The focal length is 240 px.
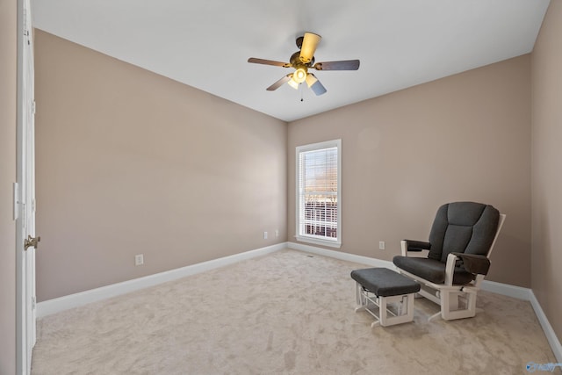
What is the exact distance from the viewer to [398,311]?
2.32 meters

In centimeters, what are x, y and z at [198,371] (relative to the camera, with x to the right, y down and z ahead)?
(-56, 125, 166)

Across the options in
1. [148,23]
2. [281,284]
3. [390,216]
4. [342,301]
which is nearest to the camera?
[148,23]

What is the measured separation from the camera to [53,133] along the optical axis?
2439 millimetres

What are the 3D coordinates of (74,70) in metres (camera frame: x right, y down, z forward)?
(-2.17, -1.23, 2.56)

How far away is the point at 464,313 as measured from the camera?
2301 millimetres

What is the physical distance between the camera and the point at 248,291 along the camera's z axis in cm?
294

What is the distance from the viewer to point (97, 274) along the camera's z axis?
2.68m

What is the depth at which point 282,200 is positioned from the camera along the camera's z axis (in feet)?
16.9

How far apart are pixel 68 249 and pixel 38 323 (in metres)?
0.66

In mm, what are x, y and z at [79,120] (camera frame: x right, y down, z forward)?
(-2148, -711, 2600)

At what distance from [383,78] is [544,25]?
1.48m

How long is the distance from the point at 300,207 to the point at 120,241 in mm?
3185

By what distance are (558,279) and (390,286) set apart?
1.18 metres

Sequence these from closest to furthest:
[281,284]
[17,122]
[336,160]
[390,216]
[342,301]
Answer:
1. [17,122]
2. [342,301]
3. [281,284]
4. [390,216]
5. [336,160]

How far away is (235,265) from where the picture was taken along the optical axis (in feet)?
12.9

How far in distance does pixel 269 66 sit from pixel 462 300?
131 inches

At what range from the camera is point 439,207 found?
3176mm

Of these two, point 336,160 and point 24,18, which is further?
point 336,160

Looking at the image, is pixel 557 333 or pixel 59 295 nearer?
pixel 557 333

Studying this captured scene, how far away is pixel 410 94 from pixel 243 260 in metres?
3.71

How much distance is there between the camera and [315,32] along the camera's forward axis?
2365 mm

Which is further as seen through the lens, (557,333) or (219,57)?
(219,57)
